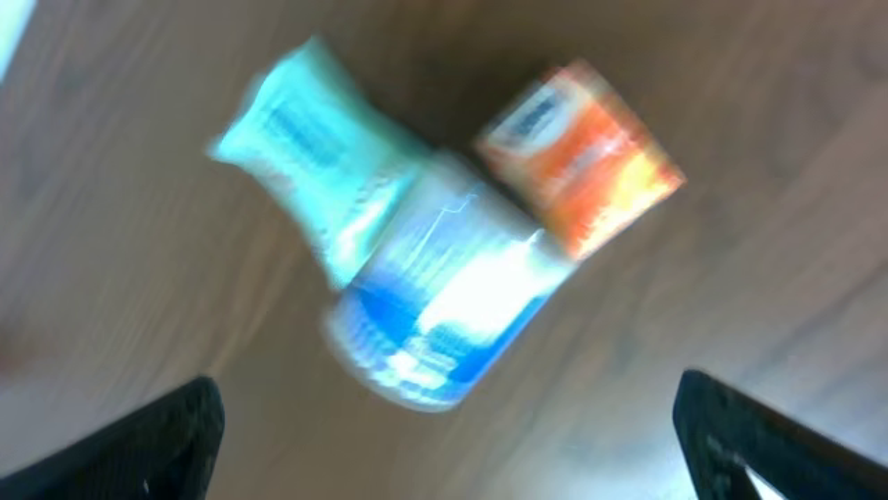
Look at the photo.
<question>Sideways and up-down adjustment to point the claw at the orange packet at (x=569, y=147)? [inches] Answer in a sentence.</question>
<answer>It needs 2.2 in right and 1.1 in up.</answer>
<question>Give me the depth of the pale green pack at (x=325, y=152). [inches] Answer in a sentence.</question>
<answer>The camera is 9.8 in from the pale green pack at (x=325, y=152).</answer>
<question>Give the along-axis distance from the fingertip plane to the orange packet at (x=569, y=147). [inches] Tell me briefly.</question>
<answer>About 5.1 in.</answer>
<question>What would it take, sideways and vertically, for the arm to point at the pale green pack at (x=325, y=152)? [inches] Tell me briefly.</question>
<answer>2.5 in left and 0.6 in up, roughly.</answer>
